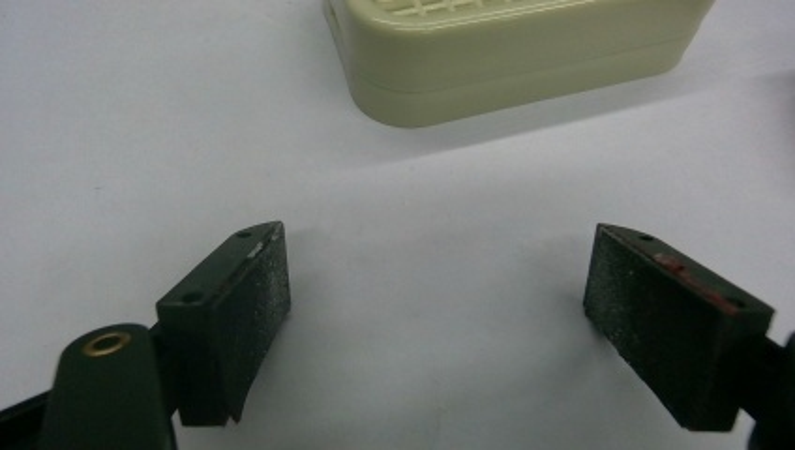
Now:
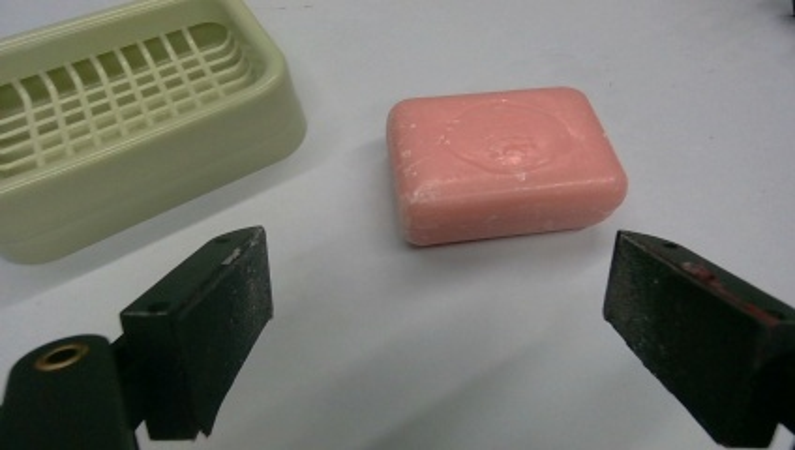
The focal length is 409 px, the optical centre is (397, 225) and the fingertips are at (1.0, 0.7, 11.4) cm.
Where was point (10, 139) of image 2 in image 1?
out of view
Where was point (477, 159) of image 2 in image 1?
out of view
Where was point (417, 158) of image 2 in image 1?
out of view
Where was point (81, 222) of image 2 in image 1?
[470, 87]
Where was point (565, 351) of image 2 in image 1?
out of view
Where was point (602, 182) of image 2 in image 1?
out of view
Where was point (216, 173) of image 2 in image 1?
[601, 70]
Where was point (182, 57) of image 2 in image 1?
out of view
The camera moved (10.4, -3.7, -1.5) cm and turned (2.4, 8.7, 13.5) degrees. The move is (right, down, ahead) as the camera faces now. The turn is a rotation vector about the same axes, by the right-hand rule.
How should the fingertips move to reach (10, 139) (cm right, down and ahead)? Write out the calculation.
Match in image 1: out of view, so can't triangulate
Depth ≈ 15.5 cm
Right of the camera = (x − centre x) × depth ÷ focal length = (10 − 397) × 15.5 ÷ 409 = -14.7 cm
Down from the camera = (y − centre y) × depth ÷ focal length = (139 − 225) × 15.5 ÷ 409 = -3.3 cm
From the fingertips = (right, down, depth) − fingertips = (-14.7, -3.3, 15.5) − (1.0, 0.7, 11.4) = (-15.7, -4.0, 4.1) cm
Between the fingers? no
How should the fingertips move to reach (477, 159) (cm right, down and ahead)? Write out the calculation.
Match in image 1: out of view, so can't triangulate
Depth ≈ 13.4 cm
Right of the camera = (x − centre x) × depth ÷ focal length = (477 − 397) × 13.4 ÷ 409 = 2.6 cm
Down from the camera = (y − centre y) × depth ÷ focal length = (159 − 225) × 13.4 ÷ 409 = -2.2 cm
From the fingertips = (right, down, depth) − fingertips = (2.6, -2.2, 13.4) − (1.0, 0.7, 11.4) = (1.6, -2.9, 2.0) cm
Between the fingers? no
